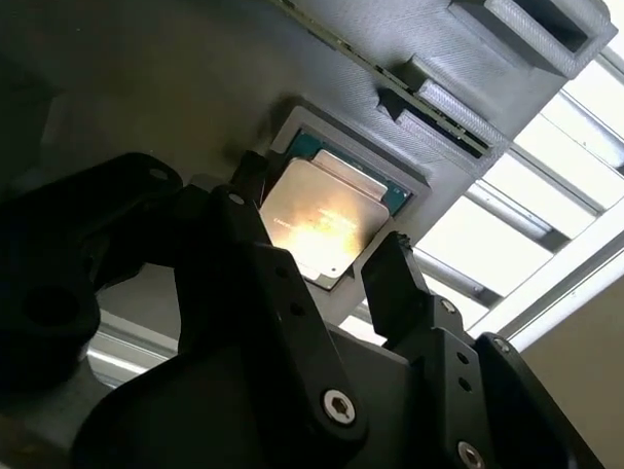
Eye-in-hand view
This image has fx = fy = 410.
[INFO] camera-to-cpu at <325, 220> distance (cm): 15
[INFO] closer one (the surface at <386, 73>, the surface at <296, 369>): surface at <296, 369>
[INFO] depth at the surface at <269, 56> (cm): 13
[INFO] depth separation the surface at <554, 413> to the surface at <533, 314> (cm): 11
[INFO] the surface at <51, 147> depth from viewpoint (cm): 14
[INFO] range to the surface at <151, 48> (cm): 13
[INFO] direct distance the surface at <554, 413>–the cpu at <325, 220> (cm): 9
